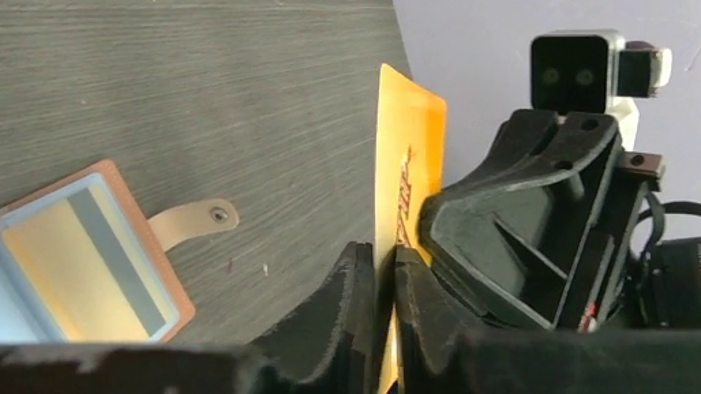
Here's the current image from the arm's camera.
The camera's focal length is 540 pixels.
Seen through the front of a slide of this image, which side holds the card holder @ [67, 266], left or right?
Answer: left
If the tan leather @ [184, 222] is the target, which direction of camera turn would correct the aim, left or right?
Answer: left
